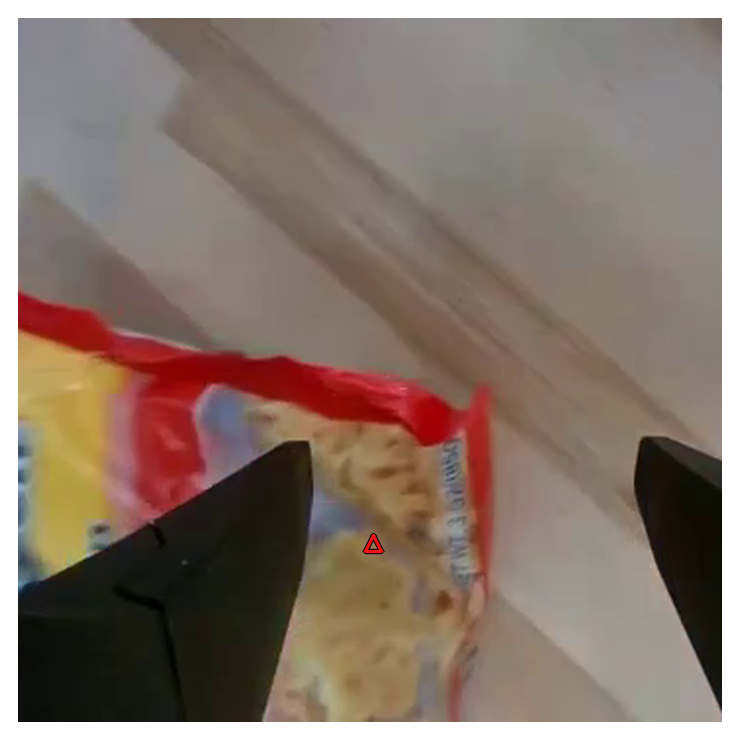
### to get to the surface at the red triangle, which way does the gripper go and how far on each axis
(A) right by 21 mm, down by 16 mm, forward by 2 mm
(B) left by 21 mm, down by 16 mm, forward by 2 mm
B

